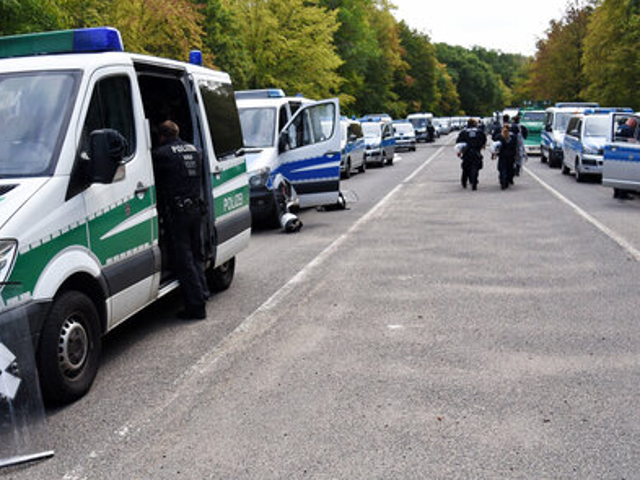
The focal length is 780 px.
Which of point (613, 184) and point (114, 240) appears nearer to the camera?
point (114, 240)

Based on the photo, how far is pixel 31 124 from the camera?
525cm

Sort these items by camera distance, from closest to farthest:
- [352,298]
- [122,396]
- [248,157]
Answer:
[122,396], [352,298], [248,157]

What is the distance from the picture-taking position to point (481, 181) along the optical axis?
76.9 feet

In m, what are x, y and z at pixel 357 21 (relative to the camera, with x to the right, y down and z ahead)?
(3.14, -18.52, 66.73)

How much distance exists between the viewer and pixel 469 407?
4.89 meters

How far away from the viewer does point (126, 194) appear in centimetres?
584

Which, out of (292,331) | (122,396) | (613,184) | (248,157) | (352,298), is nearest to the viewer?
(122,396)

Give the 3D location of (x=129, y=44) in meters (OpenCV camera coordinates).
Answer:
(-6.86, -7.04, 27.72)

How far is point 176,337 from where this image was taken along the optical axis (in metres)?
6.59

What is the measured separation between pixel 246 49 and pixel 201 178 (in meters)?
38.4

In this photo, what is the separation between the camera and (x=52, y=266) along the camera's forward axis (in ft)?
15.7

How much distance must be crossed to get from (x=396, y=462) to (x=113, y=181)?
2.81 meters

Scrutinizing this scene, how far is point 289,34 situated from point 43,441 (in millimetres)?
43554

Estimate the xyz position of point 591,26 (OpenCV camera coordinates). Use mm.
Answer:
(18831, -14827, 55787)

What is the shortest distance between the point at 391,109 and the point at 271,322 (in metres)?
74.9

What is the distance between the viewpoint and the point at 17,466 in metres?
4.07

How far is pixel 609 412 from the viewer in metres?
4.81

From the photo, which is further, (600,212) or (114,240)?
(600,212)

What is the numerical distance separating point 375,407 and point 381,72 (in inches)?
2858

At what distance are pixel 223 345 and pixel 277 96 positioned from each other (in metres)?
8.79

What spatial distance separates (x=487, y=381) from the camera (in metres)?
5.38

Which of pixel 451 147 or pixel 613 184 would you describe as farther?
pixel 451 147
